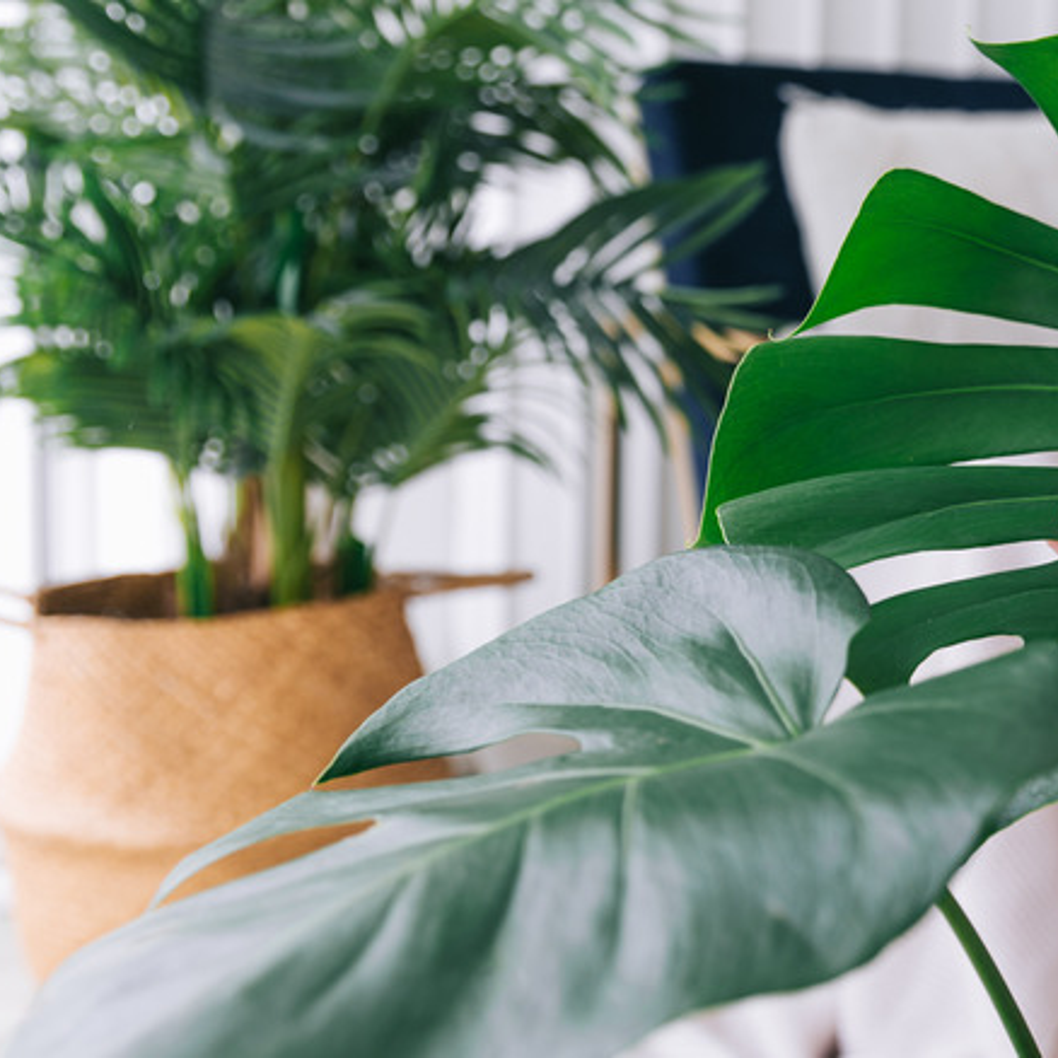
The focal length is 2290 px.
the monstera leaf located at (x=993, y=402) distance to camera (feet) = 3
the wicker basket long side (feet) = 1
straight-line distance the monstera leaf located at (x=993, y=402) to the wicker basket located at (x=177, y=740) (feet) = 3
